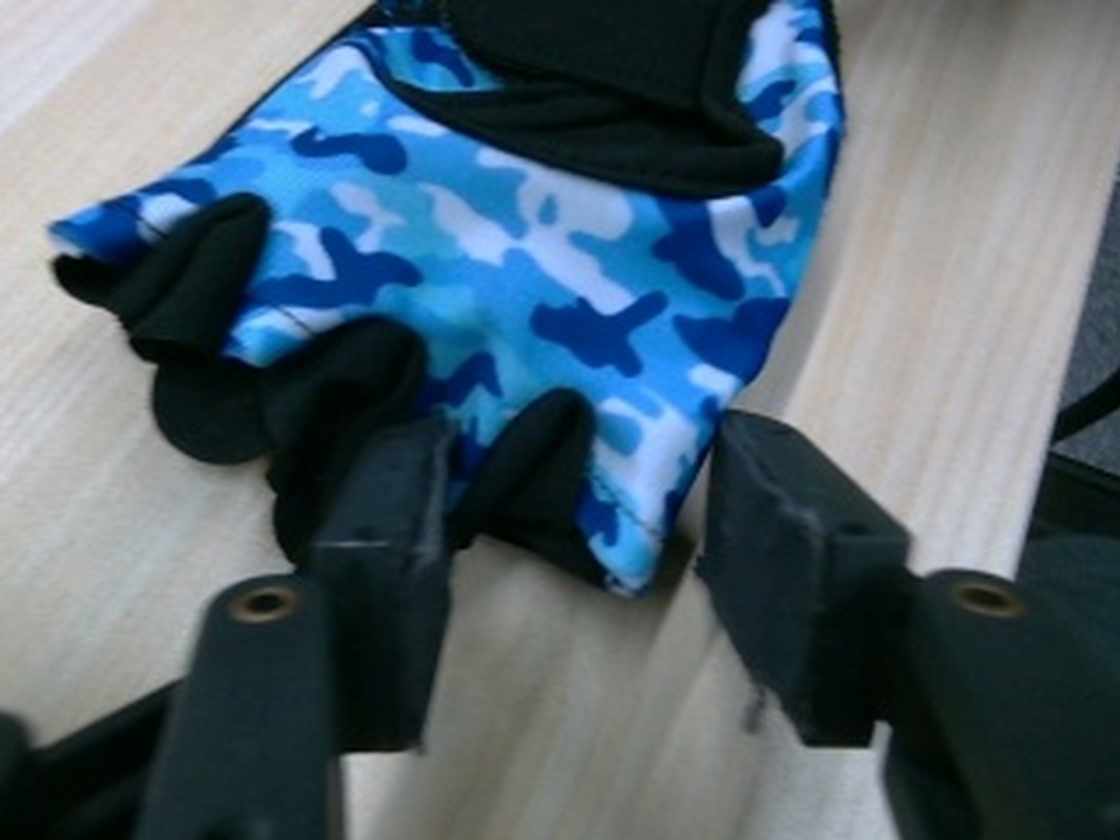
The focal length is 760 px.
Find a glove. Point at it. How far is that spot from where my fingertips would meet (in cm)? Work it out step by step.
Where the fingertips would meet: at (586, 470), depth ≈ 11.4 cm
Glove: at (488, 232), depth ≈ 10.5 cm
Ahead = object depth − fingertip depth = 10.5 − 11.4 = -0.9 cm
Right of the fingertips ≈ -1.4 cm
Down from the fingertips ≈ -3.3 cm
Distance = √(ahead² + right² + down²) = √((-0.9)² + (-1.4)² + (-3.3)²) = 3.7 cm
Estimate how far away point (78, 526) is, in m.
0.112
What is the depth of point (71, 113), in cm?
14.7
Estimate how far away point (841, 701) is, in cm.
7.1
